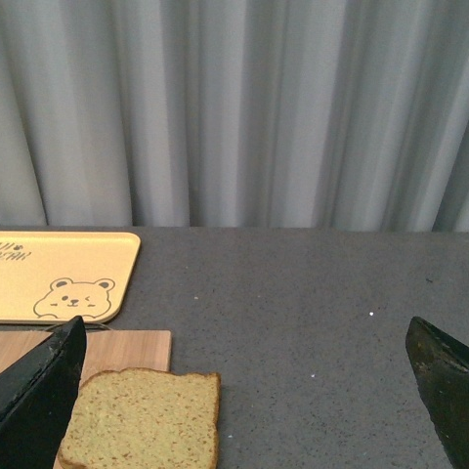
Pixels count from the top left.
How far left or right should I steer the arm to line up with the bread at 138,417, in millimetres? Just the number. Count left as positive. 72
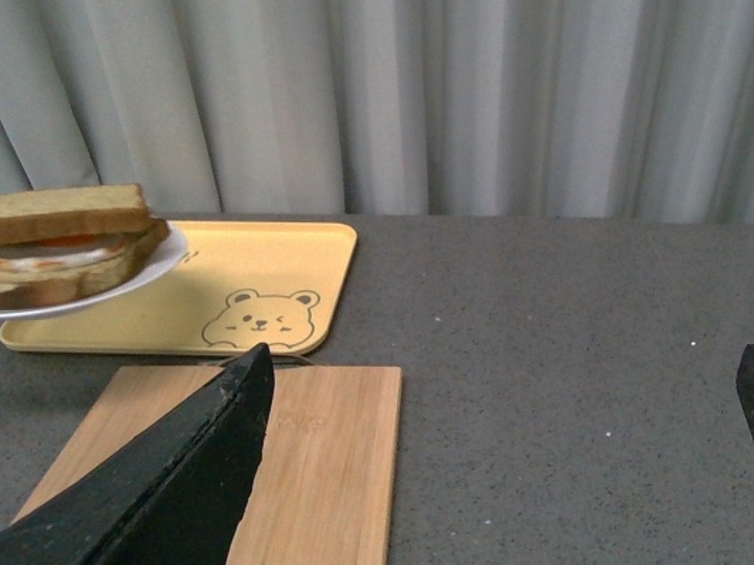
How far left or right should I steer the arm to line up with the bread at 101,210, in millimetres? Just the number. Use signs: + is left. 273
